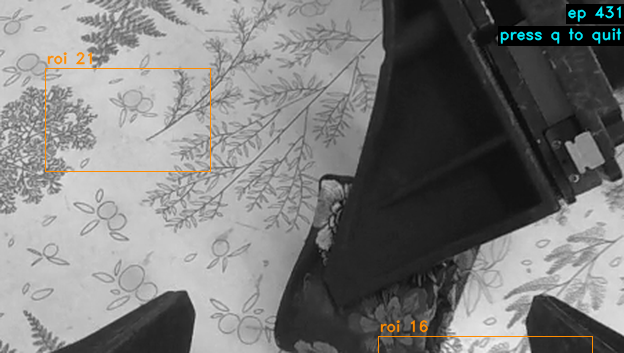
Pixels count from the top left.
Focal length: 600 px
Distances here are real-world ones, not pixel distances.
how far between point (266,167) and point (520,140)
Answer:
0.167 m
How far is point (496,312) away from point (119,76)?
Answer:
0.225 m
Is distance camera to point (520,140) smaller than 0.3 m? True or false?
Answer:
True
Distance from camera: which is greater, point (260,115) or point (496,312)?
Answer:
Point (260,115)
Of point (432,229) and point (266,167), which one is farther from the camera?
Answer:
Point (266,167)
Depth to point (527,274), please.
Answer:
0.274 m
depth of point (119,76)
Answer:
0.325 m
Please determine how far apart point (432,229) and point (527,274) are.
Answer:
0.122 m
